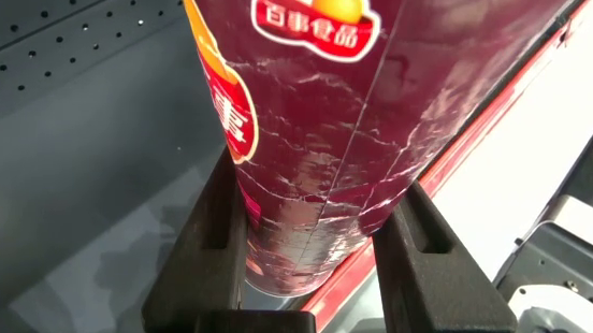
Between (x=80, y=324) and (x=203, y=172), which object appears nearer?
(x=80, y=324)

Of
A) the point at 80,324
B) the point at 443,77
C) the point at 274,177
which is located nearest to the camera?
the point at 443,77

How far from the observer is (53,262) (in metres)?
0.249

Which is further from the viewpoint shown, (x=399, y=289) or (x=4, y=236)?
(x=4, y=236)

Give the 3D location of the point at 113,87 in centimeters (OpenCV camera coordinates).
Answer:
(-17.5, -7.6, 33.0)

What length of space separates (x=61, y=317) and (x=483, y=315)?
0.875 ft

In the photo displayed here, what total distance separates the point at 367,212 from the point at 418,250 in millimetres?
17

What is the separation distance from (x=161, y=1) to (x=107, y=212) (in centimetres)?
21.9

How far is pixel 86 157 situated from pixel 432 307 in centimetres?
30.5

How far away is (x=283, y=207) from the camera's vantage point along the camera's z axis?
74 mm

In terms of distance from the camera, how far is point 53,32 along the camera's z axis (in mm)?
291

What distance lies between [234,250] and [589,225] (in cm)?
52.2

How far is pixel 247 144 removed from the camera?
0.063m

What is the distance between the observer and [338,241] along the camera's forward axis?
0.089m

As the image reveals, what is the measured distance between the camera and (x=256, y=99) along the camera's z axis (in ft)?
0.169

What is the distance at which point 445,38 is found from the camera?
4.0 cm

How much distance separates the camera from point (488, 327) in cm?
6.5

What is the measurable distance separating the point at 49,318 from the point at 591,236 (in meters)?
0.553

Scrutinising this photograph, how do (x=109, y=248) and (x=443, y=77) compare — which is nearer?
(x=443, y=77)

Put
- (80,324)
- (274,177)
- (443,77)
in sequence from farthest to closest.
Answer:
(80,324)
(274,177)
(443,77)

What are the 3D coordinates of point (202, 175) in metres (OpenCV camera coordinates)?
(-0.080, 0.007, 0.297)

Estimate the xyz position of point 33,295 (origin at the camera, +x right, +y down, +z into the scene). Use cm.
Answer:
(-18.3, 9.0, 23.8)

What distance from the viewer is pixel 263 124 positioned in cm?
5.5
